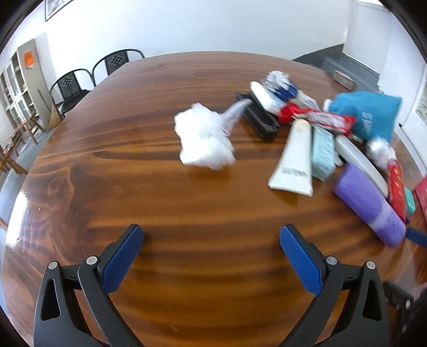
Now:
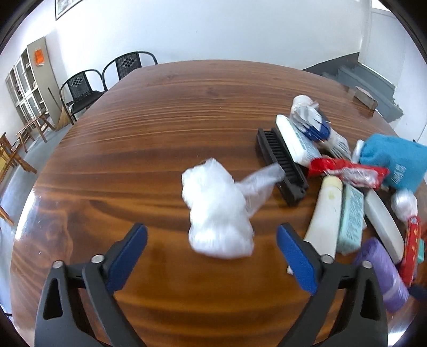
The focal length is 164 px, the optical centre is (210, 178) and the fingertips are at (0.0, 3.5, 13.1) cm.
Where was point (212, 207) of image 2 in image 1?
[199, 128]
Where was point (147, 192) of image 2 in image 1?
[144, 138]
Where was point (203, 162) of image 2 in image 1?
[190, 107]
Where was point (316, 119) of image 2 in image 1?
[283, 81]
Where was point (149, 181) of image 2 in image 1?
[146, 131]
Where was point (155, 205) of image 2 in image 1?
[152, 145]
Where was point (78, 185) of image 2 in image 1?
[81, 146]
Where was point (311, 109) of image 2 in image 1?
[280, 75]
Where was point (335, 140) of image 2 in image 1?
[303, 99]
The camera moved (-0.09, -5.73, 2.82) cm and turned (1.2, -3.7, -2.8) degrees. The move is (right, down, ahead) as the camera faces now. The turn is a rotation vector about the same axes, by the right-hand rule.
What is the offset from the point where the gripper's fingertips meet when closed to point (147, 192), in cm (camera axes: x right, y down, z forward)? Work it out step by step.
In image 1: (144, 138)
Lens distortion: too large to triangulate
Depth by eye ≈ 14.7 cm
Right of the camera ≈ -6.0 cm
Down from the camera ≈ 1.3 cm
From the fingertips = (right, down, depth) − fingertips = (-6.0, 1.3, 14.7) − (0.0, 3.5, 13.1) = (-6.0, -2.2, 1.6) cm
Is that point where the fingertips would close? no
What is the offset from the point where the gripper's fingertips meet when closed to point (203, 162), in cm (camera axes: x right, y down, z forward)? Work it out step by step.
In image 1: (190, 107)
Lens distortion: too large to triangulate
Depth by eye ≈ 16.8 cm
Right of the camera = (x − centre x) × depth ÷ focal length = (203 − 210) × 16.8 ÷ 164 = -0.7 cm
Down from the camera = (y − centre y) × depth ÷ focal length = (162 − 178) × 16.8 ÷ 164 = -1.6 cm
From the fingertips = (right, down, depth) − fingertips = (-0.7, -1.6, 16.8) − (0.0, 3.5, 13.1) = (-0.7, -5.1, 3.7) cm
Is that point where the fingertips would close? no
